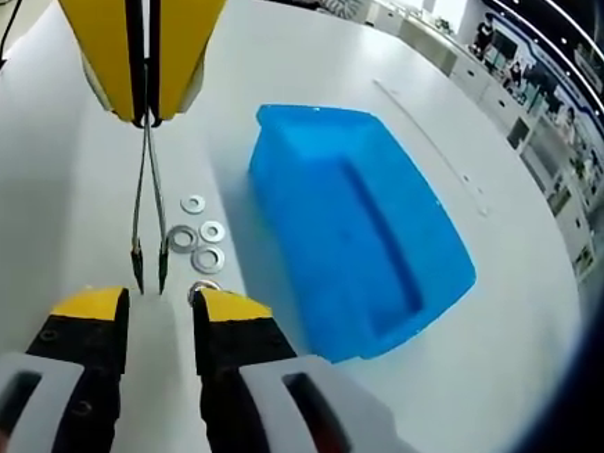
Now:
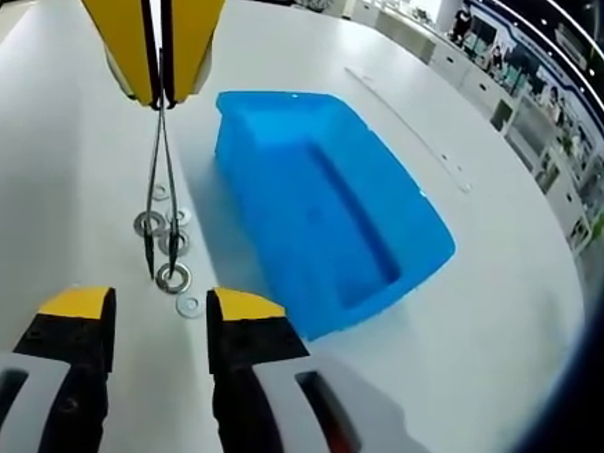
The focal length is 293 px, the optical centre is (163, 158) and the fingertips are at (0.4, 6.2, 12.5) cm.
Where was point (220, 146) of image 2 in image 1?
[256, 161]
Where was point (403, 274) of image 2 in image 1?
[427, 303]
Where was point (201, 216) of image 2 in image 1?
[235, 234]
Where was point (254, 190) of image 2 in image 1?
[293, 212]
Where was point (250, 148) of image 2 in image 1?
[287, 165]
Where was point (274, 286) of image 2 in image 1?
[306, 310]
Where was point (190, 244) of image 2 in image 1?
[223, 262]
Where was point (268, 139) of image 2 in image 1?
[305, 155]
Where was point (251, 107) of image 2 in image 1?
[291, 121]
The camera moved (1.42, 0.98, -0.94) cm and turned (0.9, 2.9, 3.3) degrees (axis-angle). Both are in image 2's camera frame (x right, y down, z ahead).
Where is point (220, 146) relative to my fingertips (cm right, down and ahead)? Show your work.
Same point in image 1: (256, 161)
Lens distortion: too large to triangulate
Estimated depth ≈ 21.3 cm
Right of the camera = (x - centre x) · depth / focal length = (220 - 163) · 21.3 / 293 = 4.1 cm
Down from the camera = (y - centre y) · depth / focal length = (146 - 158) · 21.3 / 293 = -0.9 cm
From the fingertips = (right, down, depth) - fingertips = (4.1, -0.9, 21.3) - (0.4, 6.2, 12.5) = (3.7, -7.1, 8.8) cm
Between the fingers? no
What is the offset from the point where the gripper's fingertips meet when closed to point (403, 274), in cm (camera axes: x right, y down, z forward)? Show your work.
Same point in image 1: (427, 303)
Lens distortion: too large to triangulate
Estimated depth ≈ 14.0 cm
Right of the camera ≈ 16.7 cm
Down from the camera ≈ 8.1 cm
From the fingertips = (right, down, depth) - fingertips = (16.7, 8.1, 14.0) - (0.4, 6.2, 12.5) = (16.3, 1.9, 1.5) cm
Between the fingers? no
